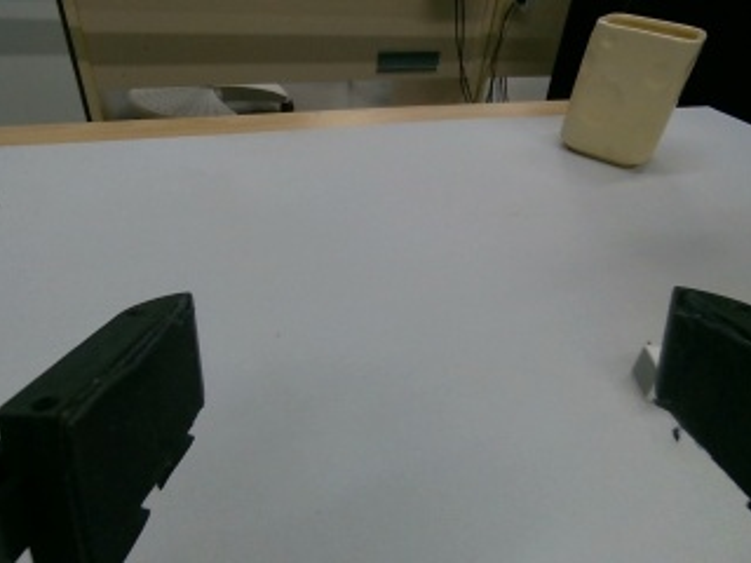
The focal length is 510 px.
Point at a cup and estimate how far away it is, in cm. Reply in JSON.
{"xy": [644, 50], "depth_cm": 39.9}
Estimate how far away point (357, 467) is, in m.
0.196
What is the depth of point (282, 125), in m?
0.506
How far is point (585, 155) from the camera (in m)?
0.469
